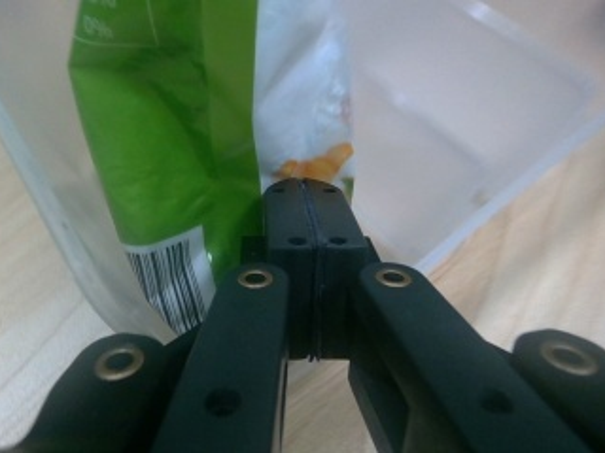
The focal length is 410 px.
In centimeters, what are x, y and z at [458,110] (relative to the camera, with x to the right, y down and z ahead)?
(7.7, -5.8, 21.0)

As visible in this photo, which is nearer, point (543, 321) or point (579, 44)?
point (543, 321)

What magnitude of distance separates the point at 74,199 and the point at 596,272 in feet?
0.710

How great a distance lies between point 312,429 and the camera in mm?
134

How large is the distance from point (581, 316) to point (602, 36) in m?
0.179

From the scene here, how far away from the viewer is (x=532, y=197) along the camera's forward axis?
7.32 inches

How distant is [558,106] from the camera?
215 mm

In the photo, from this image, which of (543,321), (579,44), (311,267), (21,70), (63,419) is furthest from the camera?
(579,44)

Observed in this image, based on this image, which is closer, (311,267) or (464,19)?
(311,267)

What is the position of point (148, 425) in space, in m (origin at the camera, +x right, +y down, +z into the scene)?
(-0.020, 0.025, 0.051)

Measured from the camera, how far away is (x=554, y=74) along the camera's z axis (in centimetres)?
22.8

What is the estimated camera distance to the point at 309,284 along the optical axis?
0.087 metres

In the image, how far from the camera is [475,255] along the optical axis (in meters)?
0.170

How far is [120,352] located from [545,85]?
0.243m

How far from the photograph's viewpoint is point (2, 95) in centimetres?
19.6

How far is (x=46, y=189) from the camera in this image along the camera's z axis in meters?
0.171

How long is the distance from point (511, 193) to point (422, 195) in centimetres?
4.0
